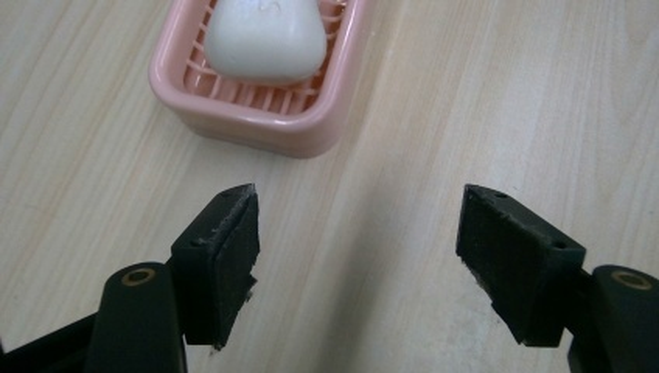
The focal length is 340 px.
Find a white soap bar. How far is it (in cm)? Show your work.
Pixel: (266, 41)
Edges: (204, 42), (325, 42)
Size in the image = 325 - 204 = 121 px
Real size ≈ 4.9 cm
Distance = focal length · real size / size in the image = 340 · 4.9 / 121 = 13.8 cm
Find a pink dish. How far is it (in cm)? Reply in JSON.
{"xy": [282, 120], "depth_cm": 13.7}
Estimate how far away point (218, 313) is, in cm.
7.1
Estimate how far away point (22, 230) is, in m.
0.168
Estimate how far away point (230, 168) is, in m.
0.167
